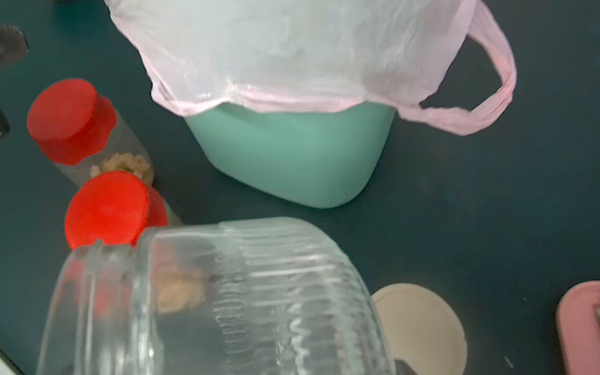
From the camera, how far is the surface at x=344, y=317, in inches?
3.2

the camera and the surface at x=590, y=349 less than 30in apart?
yes

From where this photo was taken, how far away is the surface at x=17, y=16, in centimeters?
56.3

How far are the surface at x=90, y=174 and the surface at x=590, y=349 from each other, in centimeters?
41.9

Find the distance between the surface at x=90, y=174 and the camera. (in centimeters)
33.0

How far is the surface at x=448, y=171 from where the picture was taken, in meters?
0.416

